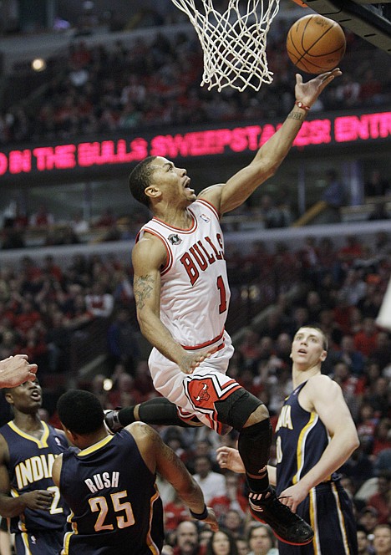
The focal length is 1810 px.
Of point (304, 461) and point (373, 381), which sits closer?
point (304, 461)

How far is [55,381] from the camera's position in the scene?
99.0ft

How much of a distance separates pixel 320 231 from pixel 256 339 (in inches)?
281

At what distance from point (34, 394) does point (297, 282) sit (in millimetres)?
20801

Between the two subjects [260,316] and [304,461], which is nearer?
[304,461]

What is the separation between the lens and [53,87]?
147 ft

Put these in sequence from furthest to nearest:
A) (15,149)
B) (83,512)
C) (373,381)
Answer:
(15,149) → (373,381) → (83,512)

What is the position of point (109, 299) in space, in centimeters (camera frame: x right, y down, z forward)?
(-156, 40, 3309)

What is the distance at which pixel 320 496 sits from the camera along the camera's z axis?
10.6 meters

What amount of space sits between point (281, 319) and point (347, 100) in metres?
5.98

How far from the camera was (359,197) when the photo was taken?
37.4 meters

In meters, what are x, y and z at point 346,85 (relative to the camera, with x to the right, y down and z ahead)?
(2.95, -3.75, 35.50)

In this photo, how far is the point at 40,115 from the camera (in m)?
41.9

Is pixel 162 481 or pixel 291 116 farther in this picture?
pixel 162 481

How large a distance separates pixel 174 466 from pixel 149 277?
101cm

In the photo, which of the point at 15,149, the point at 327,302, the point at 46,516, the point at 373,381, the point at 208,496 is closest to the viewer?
the point at 46,516

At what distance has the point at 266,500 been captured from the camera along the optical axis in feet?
29.8

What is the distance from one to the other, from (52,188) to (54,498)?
34522 mm

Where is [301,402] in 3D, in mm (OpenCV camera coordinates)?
(632, 747, 10852)

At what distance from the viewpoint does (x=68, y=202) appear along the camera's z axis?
4672cm

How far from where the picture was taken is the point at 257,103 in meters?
36.2

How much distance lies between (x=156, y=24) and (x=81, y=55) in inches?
109

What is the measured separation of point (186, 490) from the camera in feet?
32.0
